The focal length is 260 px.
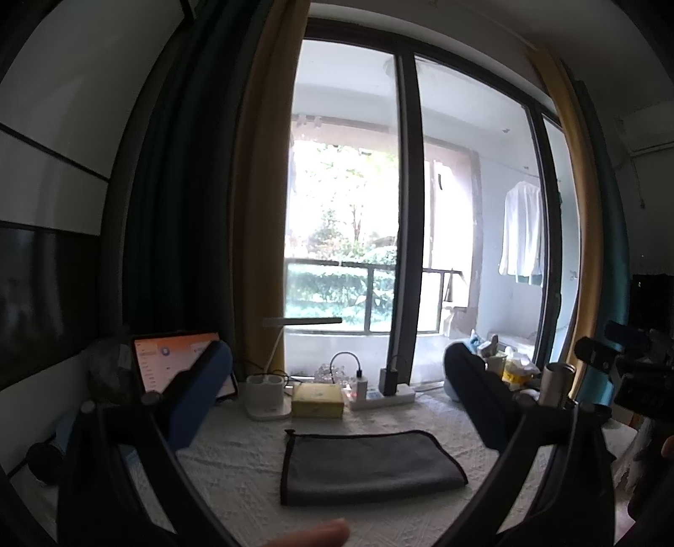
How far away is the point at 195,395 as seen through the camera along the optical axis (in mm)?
72

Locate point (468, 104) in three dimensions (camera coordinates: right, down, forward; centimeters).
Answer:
(61.2, -76.9, 87.5)

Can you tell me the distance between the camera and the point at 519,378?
587mm

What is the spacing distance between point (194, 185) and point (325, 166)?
41.4 centimetres

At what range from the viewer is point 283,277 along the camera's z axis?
639 mm

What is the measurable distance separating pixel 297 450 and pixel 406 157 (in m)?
0.883

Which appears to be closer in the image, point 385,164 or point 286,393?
point 286,393

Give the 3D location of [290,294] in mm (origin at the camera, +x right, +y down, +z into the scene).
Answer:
(-136, 67, 782)

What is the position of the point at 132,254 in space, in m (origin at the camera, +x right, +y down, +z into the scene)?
(-0.508, -0.046, 0.504)

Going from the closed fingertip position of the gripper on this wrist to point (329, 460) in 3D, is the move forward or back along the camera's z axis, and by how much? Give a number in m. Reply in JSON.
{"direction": "forward", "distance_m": 0.240}

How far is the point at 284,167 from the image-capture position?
1.950ft

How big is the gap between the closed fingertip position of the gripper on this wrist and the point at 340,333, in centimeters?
71.8

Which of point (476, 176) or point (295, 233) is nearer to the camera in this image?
point (295, 233)

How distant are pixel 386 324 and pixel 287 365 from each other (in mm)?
363

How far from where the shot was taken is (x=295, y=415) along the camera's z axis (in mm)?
524

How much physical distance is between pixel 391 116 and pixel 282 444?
41.41 inches

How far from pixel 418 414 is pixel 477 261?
673 mm

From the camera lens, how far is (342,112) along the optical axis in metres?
0.780

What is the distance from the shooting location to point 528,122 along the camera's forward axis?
97.3 cm

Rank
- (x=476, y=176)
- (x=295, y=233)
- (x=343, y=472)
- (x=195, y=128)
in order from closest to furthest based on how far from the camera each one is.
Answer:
1. (x=343, y=472)
2. (x=195, y=128)
3. (x=295, y=233)
4. (x=476, y=176)

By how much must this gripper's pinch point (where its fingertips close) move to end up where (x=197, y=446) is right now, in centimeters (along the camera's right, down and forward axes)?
(-25.4, 28.7, 21.6)

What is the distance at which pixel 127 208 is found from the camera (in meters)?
0.472

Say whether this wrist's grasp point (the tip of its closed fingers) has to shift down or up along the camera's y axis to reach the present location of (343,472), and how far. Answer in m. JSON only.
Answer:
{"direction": "down", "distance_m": 0.301}

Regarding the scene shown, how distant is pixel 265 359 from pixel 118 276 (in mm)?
447

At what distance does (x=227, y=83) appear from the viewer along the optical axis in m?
0.490

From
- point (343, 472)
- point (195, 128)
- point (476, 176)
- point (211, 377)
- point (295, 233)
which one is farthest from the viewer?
point (476, 176)

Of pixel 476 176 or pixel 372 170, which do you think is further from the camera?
pixel 476 176
